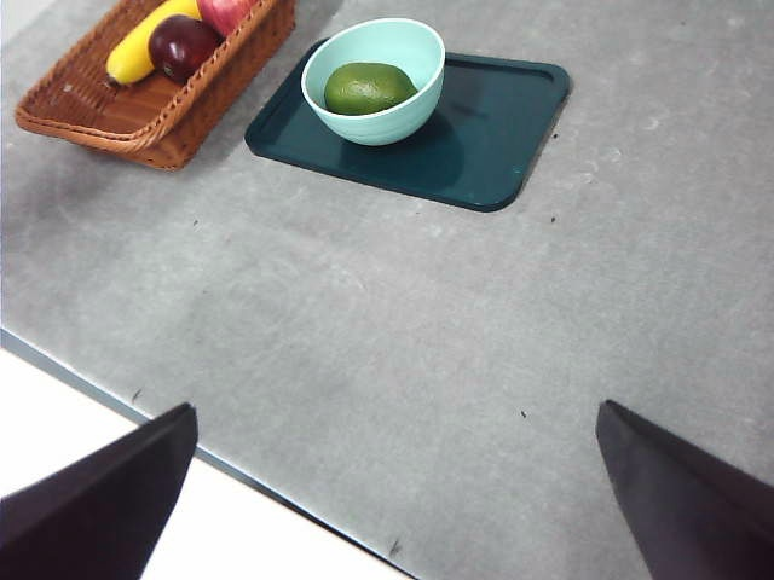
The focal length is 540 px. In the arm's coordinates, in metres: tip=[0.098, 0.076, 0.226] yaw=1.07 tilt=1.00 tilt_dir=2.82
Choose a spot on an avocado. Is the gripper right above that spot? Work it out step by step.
Avocado: pixel (371, 88)
Spot straight below the gripper: (502, 563)
Offset right in the image ≈ -0.061 m
Offset up in the image ≈ 0.339 m
Image right, in the arm's axes = (cos(yaw), sin(yaw)) = (cos(1.07), sin(1.07)) = (0.480, 0.877)
Image up, in the arm's axes = (-sin(yaw), cos(yaw)) = (-0.877, 0.480)
Move = offset right · image right + offset up · image up = -0.061 · (0.480, 0.877) + 0.339 · (-0.877, 0.480) = (-0.327, 0.109) m
Goal = tip + move = (0.098, 0.076) + (-0.327, 0.109) = (-0.229, 0.185) m
Length of the move = √((-0.327)² + 0.109²) = 0.345 m
Lined up (within 0.02 m)? 0.345 ≥ 0.02, so no
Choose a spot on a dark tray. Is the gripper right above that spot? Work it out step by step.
Dark tray: pixel (508, 134)
Spot straight below the gripper: (502, 563)
Offset right in the image ≈ 0.040 m
Offset up in the image ≈ 0.314 m
Image right, in the arm's axes = (cos(yaw), sin(yaw)) = (cos(1.07), sin(1.07)) = (0.480, 0.877)
Image up, in the arm's axes = (-sin(yaw), cos(yaw)) = (-0.877, 0.480)
Move = offset right · image right + offset up · image up = 0.040 · (0.480, 0.877) + 0.314 · (-0.877, 0.480) = (-0.256, 0.186) m
Goal = tip + move = (0.098, 0.076) + (-0.256, 0.186) = (-0.158, 0.262) m
Length of the move = √((-0.256)² + 0.186²) = 0.316 m
Lined up (within 0.02 m)? 0.316 ≥ 0.02, so no
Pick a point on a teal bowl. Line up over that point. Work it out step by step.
Teal bowl: pixel (399, 125)
Spot straight below the gripper: (502, 563)
Offset right in the image ≈ -0.042 m
Offset up in the image ≈ 0.305 m
Image right, in the arm's axes = (cos(yaw), sin(yaw)) = (cos(1.07), sin(1.07)) = (0.480, 0.877)
Image up, in the arm's axes = (-sin(yaw), cos(yaw)) = (-0.877, 0.480)
Move = offset right · image right + offset up · image up = -0.042 · (0.480, 0.877) + 0.305 · (-0.877, 0.480) = (-0.288, 0.110) m
Goal = tip + move = (0.098, 0.076) + (-0.288, 0.110) = (-0.190, 0.186) m
Length of the move = √((-0.288)² + 0.110²) = 0.308 m
Lined up already (within 0.02 m)? 0.308 ≥ 0.02, so no
